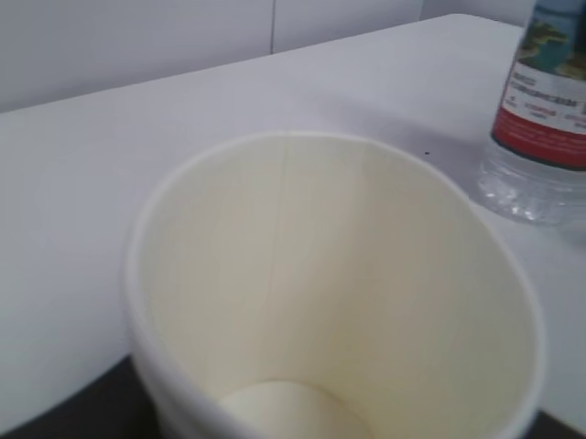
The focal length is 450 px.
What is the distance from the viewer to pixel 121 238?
20.3 centimetres

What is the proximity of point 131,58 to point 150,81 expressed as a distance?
0.023 metres

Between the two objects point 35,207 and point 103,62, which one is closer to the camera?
point 35,207

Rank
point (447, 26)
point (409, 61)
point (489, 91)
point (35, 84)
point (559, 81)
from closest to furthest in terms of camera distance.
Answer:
point (559, 81), point (35, 84), point (489, 91), point (409, 61), point (447, 26)

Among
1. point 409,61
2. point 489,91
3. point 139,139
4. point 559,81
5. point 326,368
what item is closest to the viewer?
point 326,368

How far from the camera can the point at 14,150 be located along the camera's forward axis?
0.257 meters

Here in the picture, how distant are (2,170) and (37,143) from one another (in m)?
0.032

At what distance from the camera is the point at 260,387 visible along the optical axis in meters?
0.145

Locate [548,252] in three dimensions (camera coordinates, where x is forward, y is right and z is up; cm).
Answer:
(22.2, 12.5, -2.4)

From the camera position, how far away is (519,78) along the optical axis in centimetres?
21.7

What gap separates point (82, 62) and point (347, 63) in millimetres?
234

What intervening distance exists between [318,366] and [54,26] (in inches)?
11.37

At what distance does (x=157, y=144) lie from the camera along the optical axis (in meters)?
0.277

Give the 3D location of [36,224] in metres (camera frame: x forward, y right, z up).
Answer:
(0.206, -0.116, -0.009)

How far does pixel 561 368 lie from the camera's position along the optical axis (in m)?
0.166

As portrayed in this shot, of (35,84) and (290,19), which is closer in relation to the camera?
(35,84)

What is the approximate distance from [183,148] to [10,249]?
112mm

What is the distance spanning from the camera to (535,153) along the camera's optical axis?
22.4cm

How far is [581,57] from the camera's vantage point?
0.195 m

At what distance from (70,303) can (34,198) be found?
3.06 inches

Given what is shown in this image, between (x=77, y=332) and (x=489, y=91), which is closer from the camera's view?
(x=77, y=332)

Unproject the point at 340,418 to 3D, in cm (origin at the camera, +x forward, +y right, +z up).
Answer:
(13.9, 1.4, -6.6)

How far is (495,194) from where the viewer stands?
0.251m
